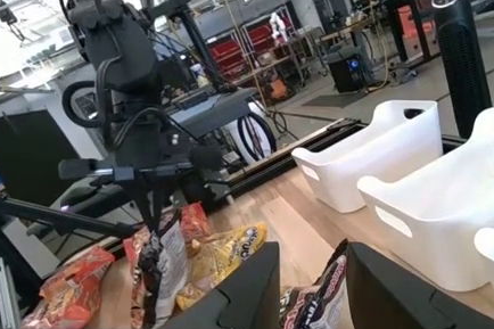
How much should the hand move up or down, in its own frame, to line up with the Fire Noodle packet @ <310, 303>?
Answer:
Go 0.127 m down.
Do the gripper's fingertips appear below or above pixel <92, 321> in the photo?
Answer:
In the photo, the gripper's fingertips are above pixel <92, 321>.
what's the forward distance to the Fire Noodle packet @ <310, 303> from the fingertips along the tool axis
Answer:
0.147 m in the pointing direction.
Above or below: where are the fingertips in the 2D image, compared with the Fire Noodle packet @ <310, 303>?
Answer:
In the 2D image, the fingertips are above the Fire Noodle packet @ <310, 303>.
